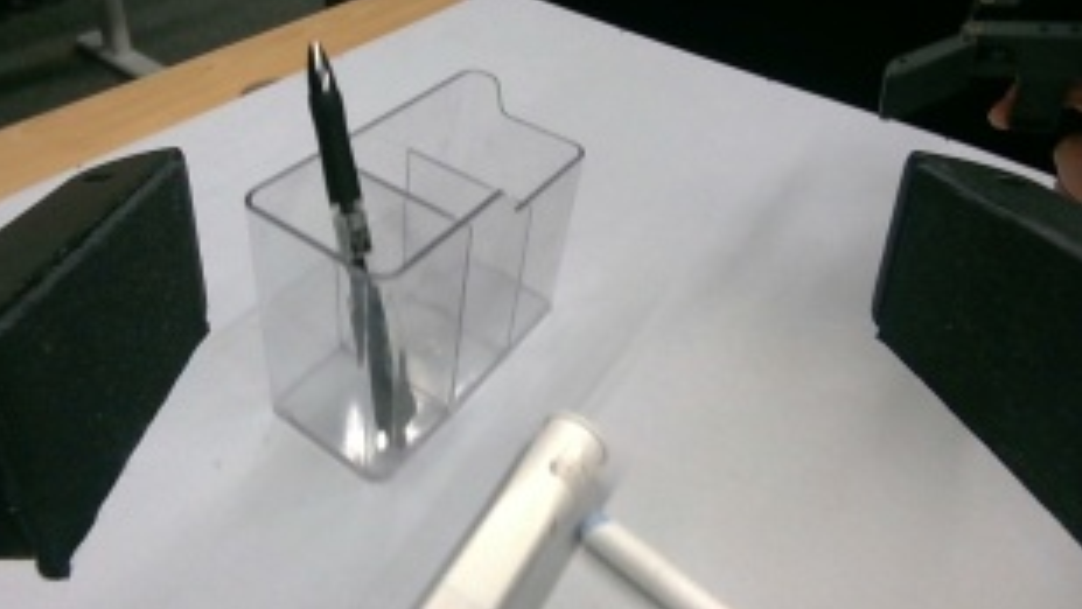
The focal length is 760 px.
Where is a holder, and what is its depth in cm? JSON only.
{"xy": [386, 334], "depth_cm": 23.1}
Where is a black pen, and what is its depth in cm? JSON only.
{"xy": [393, 400], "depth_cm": 25.5}
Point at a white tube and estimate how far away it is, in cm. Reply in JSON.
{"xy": [621, 547], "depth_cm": 25.4}
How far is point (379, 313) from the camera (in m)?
0.23
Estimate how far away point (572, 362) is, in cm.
33.3
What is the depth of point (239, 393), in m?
0.30
